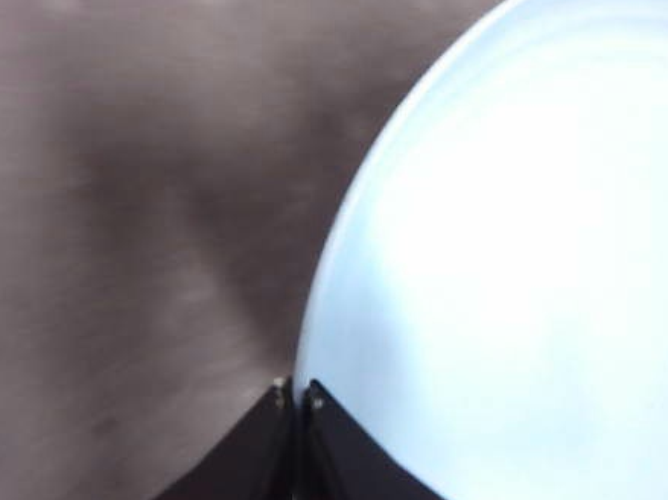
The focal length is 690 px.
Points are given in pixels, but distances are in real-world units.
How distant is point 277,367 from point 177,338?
1.74 inches

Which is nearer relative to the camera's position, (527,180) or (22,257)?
(527,180)

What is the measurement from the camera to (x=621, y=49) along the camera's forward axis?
0.17m

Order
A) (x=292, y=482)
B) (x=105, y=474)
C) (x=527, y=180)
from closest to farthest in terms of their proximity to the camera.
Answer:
(x=292, y=482), (x=527, y=180), (x=105, y=474)

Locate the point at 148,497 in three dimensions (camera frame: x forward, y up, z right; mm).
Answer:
(270, -99, -74)

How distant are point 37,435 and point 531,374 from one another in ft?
0.65

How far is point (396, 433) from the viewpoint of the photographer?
0.16m

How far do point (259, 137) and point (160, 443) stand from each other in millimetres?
143

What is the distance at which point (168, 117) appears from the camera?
1.038 ft

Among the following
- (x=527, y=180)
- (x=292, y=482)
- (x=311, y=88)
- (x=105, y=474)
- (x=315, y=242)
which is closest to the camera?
(x=292, y=482)

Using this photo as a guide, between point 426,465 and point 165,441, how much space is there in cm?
14.7

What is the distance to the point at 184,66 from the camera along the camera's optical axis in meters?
0.33

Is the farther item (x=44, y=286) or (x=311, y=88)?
(x=311, y=88)

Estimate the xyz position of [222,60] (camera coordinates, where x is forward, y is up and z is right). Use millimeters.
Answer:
(329, 91, -53)

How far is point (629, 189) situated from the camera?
0.18m

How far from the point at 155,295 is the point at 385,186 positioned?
167 mm

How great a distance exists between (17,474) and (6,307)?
0.07 m

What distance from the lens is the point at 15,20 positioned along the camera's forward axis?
31.8 cm

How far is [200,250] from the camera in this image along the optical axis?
30.0 cm

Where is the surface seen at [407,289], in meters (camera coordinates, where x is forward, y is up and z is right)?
(0.159, -0.009, 0.017)

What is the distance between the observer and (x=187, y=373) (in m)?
0.28

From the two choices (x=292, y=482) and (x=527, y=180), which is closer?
(x=292, y=482)

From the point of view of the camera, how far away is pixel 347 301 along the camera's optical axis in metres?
0.15
